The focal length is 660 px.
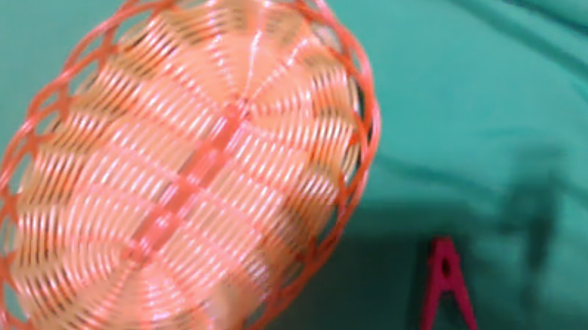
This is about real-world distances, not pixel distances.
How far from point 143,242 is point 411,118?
0.496ft

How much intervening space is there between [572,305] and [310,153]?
16.5 cm

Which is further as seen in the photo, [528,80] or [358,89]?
[528,80]

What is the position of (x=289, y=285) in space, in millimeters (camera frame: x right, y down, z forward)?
(-2, 59, 324)

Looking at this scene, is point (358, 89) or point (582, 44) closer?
point (358, 89)

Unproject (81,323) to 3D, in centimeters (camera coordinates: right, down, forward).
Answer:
(-10.5, 7.9, 33.3)

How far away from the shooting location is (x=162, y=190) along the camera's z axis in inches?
13.34

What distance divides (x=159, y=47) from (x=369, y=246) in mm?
145

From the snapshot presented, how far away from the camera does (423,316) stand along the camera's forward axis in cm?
34.9

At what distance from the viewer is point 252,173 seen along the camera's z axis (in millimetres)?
339

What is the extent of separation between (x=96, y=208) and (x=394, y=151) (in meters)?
0.153

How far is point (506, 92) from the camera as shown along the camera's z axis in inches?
13.51

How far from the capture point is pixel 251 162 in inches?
13.33

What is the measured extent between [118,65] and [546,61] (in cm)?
21.3

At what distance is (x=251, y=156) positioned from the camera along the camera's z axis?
1.110 ft

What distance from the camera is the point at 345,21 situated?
340 mm

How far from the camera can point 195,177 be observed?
339 millimetres

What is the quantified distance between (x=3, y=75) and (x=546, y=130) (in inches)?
10.92

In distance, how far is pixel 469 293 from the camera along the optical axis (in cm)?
35.2

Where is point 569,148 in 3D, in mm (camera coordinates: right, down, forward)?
(144, -9, 345)
